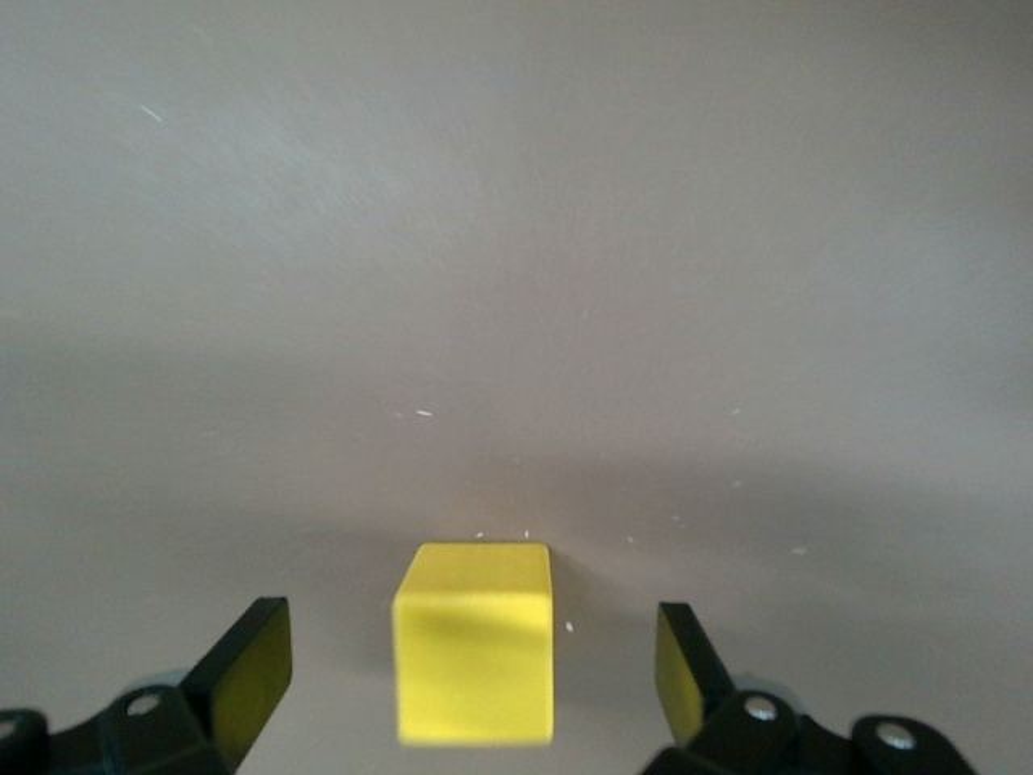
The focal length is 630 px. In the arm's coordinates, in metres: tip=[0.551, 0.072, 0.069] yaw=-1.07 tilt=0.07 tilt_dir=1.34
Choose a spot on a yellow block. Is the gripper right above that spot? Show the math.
Yellow block: at (472, 612)
Where the gripper would land: (499, 537)
Gap right in the image ≈ -0.005 m
Gap up in the image ≈ -0.012 m
Image right, in the arm's axes = (cos(yaw), sin(yaw)) = (cos(-1.07), sin(-1.07)) = (0.480, -0.877)
Image up, in the arm's axes = (-sin(yaw), cos(yaw)) = (0.877, 0.480)
Move = gap right × image right + gap up × image up = -0.005 × (0.480, -0.877) + (-0.012) × (0.877, 0.480) = (-0.013, -0.001) m
Target = tip + move = (0.551, 0.072) + (-0.013, -0.001) = (0.538, 0.071) m
Length of the move = √((-0.013)² + (-0.001)²) = 0.013 m
Lined up (within 0.02 m)? 0.013 < 0.02, so yes
